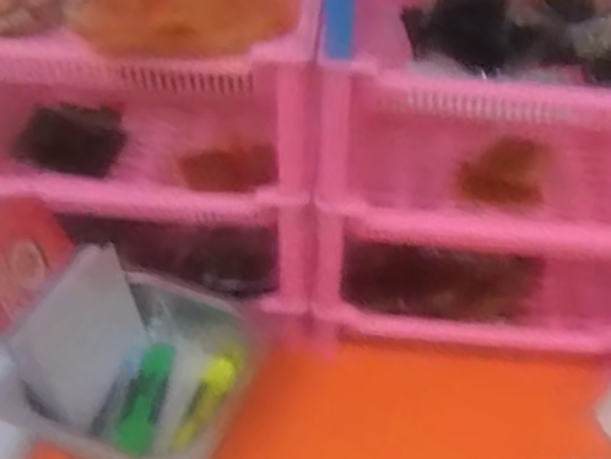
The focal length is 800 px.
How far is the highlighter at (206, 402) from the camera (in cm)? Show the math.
Edge pixels: (229, 356), (176, 450)
Real size: about 8.9 cm
Size in pixels = sqrt((229 - 176)^2 + (450 - 356)^2) = 108 px
Depth = focal length * real size / size in pixels = 800 * 8.9 / 108 = 65.9 cm
